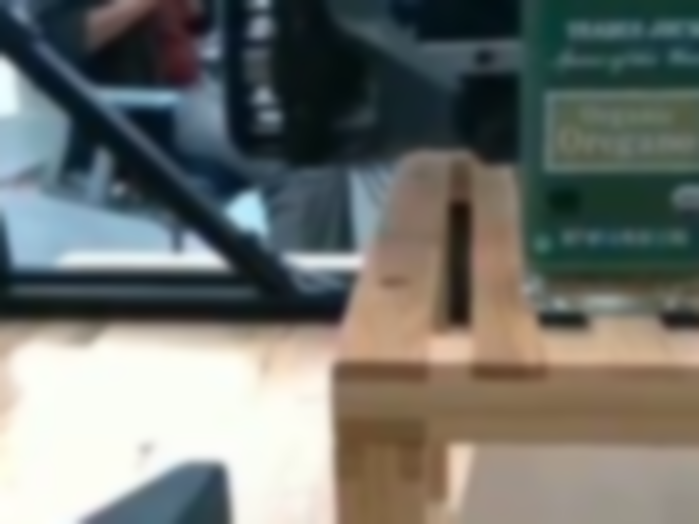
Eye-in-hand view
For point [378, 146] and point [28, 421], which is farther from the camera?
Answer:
point [28, 421]
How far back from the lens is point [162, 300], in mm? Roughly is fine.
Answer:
772
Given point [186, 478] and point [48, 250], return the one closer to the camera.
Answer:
point [186, 478]
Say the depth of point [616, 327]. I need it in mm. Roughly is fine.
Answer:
232
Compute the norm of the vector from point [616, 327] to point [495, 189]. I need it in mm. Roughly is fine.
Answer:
126
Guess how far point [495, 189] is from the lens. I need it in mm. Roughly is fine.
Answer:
352
